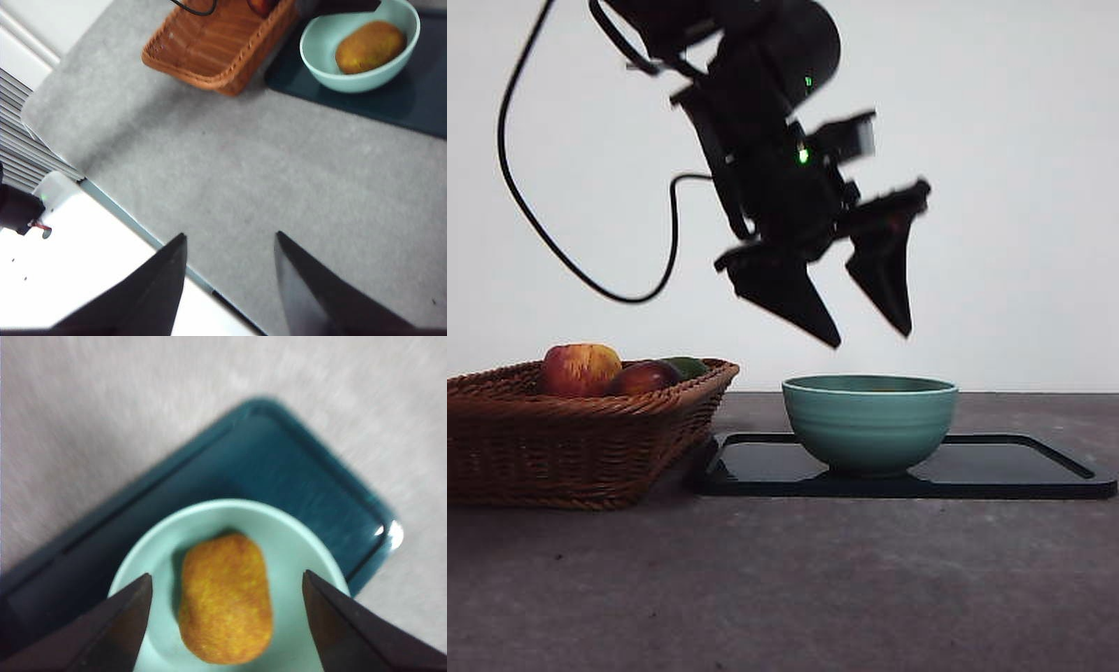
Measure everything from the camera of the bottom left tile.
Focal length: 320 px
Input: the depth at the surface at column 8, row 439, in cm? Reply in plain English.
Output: The estimated depth of the surface at column 8, row 439 from the camera is 22.5 cm.
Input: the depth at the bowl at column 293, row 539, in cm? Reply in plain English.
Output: The estimated depth of the bowl at column 293, row 539 from the camera is 18.5 cm.
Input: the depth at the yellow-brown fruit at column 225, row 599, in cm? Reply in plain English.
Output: The estimated depth of the yellow-brown fruit at column 225, row 599 from the camera is 16.7 cm.
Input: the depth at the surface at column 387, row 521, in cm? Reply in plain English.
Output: The estimated depth of the surface at column 387, row 521 from the camera is 24.4 cm.
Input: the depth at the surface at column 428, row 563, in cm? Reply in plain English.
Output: The estimated depth of the surface at column 428, row 563 from the camera is 24.5 cm.
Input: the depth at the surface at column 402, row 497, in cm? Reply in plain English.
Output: The estimated depth of the surface at column 402, row 497 from the camera is 26.0 cm.
